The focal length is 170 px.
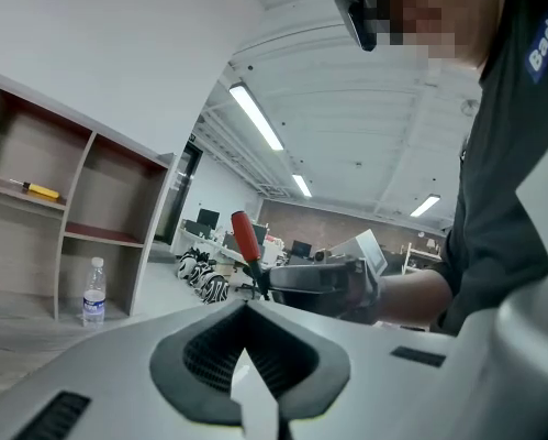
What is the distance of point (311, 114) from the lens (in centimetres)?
208.7

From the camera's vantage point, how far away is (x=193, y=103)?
0.589m

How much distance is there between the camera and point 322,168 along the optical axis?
11.496 feet

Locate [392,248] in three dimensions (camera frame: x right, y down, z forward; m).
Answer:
(3.239, 0.717, 4.111)

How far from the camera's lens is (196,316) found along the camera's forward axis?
2.89 inches

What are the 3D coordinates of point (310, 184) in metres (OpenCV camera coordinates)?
(0.993, -0.966, 4.484)

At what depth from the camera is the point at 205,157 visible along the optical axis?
137.12 inches

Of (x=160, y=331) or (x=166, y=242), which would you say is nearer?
(x=160, y=331)

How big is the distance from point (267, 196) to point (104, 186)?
4.938 m

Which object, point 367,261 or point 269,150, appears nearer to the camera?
point 367,261

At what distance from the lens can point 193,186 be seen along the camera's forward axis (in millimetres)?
3311

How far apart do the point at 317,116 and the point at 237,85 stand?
1.197m

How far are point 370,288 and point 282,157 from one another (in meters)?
3.327

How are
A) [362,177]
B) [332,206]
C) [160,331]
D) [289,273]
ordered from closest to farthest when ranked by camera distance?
1. [160,331]
2. [289,273]
3. [362,177]
4. [332,206]

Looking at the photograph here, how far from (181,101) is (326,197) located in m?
4.712

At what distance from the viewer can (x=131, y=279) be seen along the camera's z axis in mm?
408

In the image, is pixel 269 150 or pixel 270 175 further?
pixel 270 175

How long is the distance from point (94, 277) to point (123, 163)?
1.226 ft

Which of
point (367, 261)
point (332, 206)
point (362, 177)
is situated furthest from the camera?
point (332, 206)

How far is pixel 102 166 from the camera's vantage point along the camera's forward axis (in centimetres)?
33.4

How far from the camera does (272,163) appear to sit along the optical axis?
377.0cm

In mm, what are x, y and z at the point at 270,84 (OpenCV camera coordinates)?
(22, -1633, 1693)

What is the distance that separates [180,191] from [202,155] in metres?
1.000
